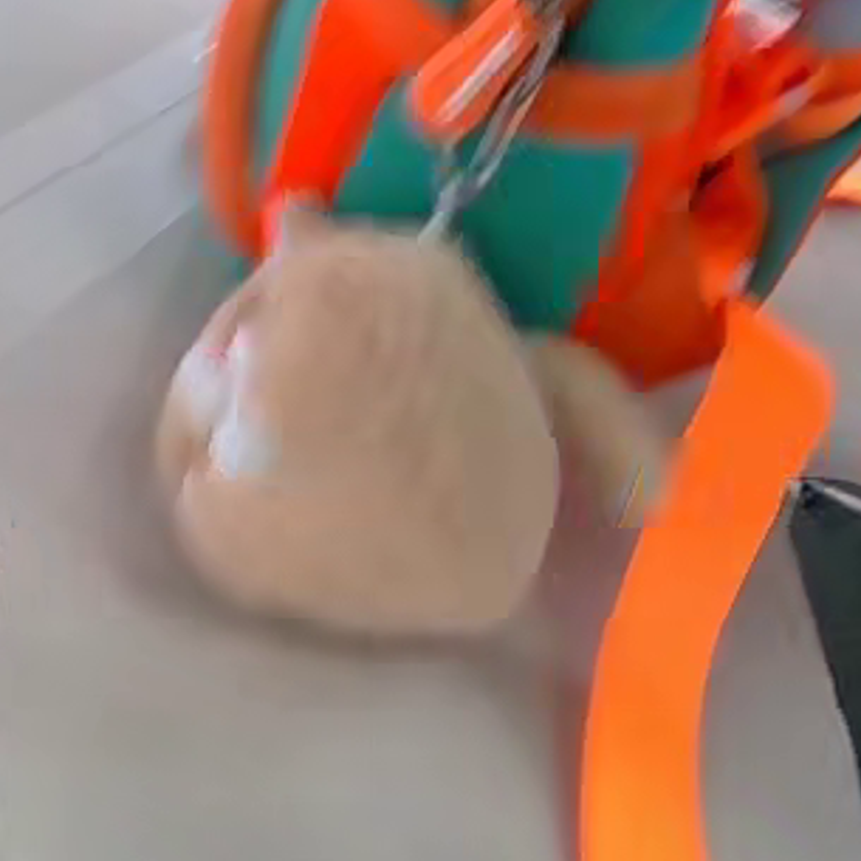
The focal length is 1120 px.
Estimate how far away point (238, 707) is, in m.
0.200
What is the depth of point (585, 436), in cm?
21.7
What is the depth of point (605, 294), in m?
0.226
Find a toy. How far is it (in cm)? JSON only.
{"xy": [365, 424], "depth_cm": 18.4}
